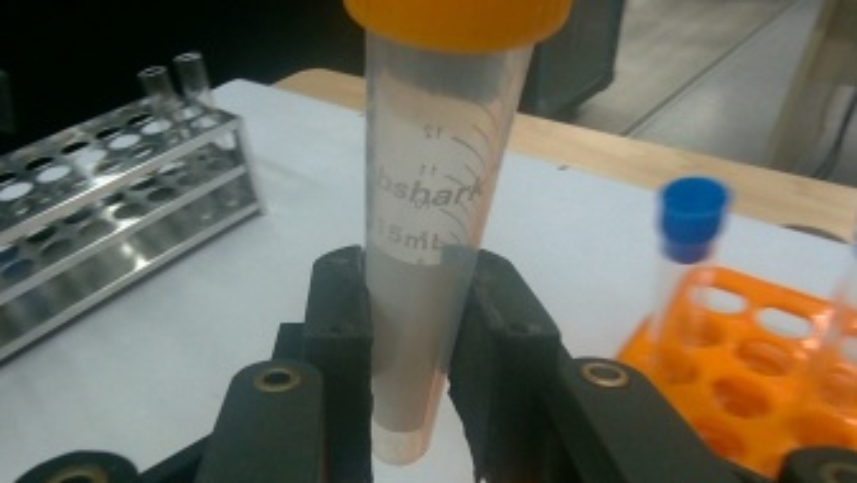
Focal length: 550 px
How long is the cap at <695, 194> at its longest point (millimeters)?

22 mm

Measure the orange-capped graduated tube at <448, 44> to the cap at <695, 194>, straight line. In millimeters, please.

118 mm

